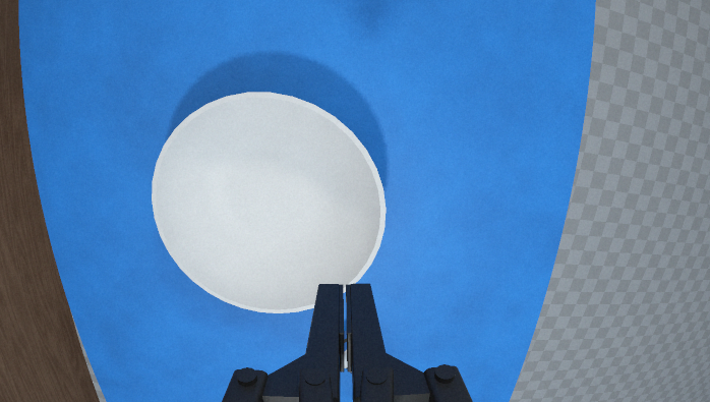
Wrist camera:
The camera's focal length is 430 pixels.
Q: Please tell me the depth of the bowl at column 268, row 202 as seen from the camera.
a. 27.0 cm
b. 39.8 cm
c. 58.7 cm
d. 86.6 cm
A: a
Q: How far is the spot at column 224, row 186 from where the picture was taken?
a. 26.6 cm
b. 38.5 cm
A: a
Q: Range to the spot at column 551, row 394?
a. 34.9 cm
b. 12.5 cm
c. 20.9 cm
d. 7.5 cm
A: a
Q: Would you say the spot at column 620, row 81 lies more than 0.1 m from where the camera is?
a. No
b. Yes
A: b
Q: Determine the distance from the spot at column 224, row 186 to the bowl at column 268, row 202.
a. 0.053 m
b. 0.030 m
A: b
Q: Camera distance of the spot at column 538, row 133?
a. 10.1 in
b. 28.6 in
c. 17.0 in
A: a
